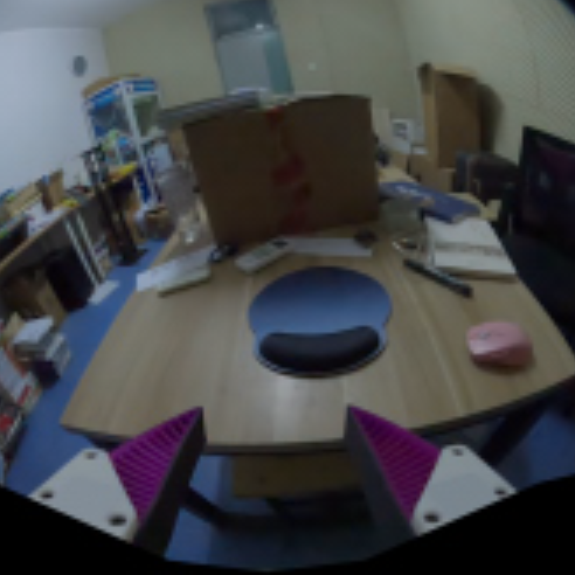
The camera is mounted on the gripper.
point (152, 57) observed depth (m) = 2.95
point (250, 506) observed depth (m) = 0.84
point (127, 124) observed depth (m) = 2.77
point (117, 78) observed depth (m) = 2.50
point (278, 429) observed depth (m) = 0.32
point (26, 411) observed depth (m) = 1.15
